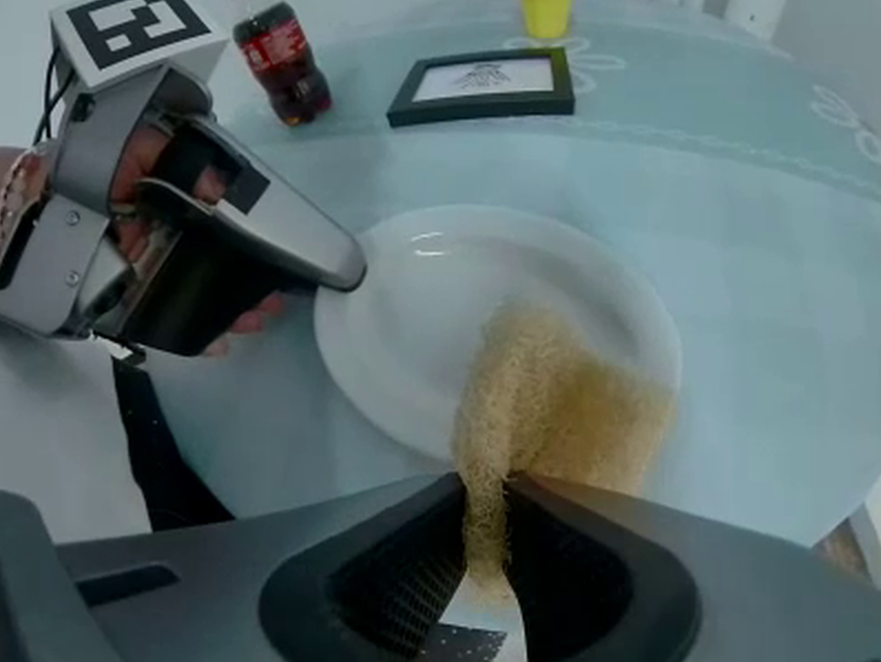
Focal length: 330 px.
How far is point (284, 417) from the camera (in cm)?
15.1
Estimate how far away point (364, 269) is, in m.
0.171
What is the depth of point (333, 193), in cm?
23.0
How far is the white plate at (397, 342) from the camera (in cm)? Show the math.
Actual size ~ 15.0 cm
Edge pixels: (327, 367), (634, 271)
Size in pixels = sqrt((634 - 327)**2 + (367 - 271)**2) = 322 px
Distance = focal length * actual size / size in pixels = 330 * 15.0 / 322 = 15.4 cm
